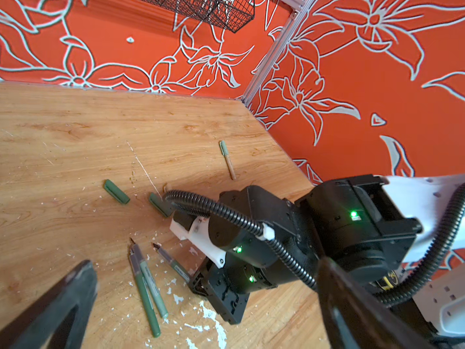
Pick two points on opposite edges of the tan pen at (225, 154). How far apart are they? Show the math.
Real span ≈ 13.0 cm
Opposite edges: (220, 140), (235, 180)
Apparent span = √((235 − 220)² + (180 − 140)²) = 43 px
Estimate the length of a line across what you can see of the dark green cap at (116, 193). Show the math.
Real span ≈ 6.0 cm
Opposite edges: (104, 181), (127, 203)
Apparent span = √((127 − 104)² + (203 − 181)²) = 32 px
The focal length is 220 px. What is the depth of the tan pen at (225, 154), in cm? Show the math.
Depth = focal length × real span ÷ apparent span = 220 × 13.0 ÷ 43 = 66.5 cm
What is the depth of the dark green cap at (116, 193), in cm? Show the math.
Depth = focal length × real span ÷ apparent span = 220 × 6.0 ÷ 32 = 41.2 cm
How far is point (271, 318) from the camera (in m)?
0.385
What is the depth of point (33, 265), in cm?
29.7
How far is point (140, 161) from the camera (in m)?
0.500
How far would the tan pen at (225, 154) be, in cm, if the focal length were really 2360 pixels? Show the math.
Depth = focal length × real span ÷ apparent span = 2360 × 13.0 ÷ 43 = 713.5 cm
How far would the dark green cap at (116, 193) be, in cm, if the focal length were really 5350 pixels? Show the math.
Depth = focal length × real span ÷ apparent span = 5350 × 6.0 ÷ 32 = 1003.1 cm
